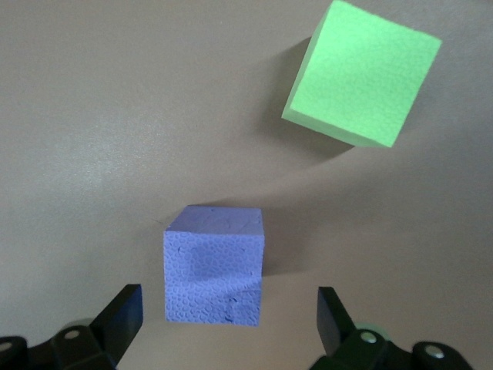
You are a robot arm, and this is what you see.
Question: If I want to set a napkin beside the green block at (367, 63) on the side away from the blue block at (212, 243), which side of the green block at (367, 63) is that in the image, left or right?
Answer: right

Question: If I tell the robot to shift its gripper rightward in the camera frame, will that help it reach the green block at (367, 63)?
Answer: yes

